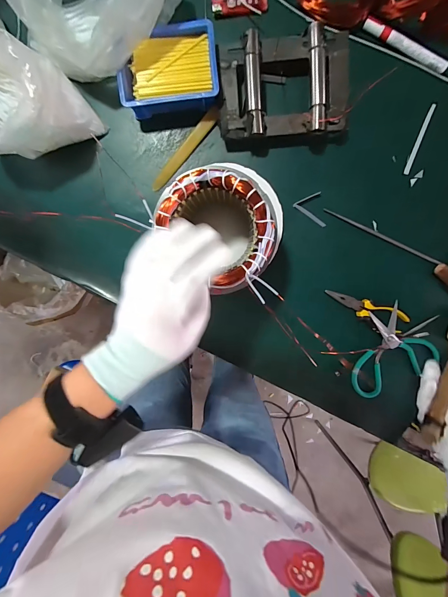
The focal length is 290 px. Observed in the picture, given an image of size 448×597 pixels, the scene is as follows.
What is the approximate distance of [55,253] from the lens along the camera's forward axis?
1.722ft

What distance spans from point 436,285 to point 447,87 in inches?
12.64

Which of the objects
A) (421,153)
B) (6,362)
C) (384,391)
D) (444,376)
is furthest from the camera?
(6,362)

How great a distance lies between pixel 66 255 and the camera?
52.9cm

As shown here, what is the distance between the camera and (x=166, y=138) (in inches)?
19.12

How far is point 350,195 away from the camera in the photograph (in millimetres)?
490

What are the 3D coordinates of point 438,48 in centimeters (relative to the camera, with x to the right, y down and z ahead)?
(34.1, -39.7, 45.8)

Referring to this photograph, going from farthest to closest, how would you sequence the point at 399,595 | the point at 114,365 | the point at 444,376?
the point at 399,595 → the point at 444,376 → the point at 114,365

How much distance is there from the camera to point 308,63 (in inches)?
16.79

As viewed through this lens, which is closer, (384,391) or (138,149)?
(138,149)

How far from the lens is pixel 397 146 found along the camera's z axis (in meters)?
0.478

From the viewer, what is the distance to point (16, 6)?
37.8 centimetres

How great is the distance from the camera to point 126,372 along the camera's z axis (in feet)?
0.959

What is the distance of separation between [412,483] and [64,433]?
1075 mm

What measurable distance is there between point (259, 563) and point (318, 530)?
8.3 cm

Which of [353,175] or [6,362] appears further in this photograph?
[6,362]

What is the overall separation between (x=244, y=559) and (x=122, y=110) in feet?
1.972

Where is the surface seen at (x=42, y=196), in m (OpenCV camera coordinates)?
(-0.317, -0.178, 0.503)

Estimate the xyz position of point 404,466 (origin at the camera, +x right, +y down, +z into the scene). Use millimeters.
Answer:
(583, 542, 929)

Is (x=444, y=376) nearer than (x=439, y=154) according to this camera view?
Yes

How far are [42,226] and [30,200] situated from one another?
0.048m

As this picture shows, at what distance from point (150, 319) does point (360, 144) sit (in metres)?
0.451

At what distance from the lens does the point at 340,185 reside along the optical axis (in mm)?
489
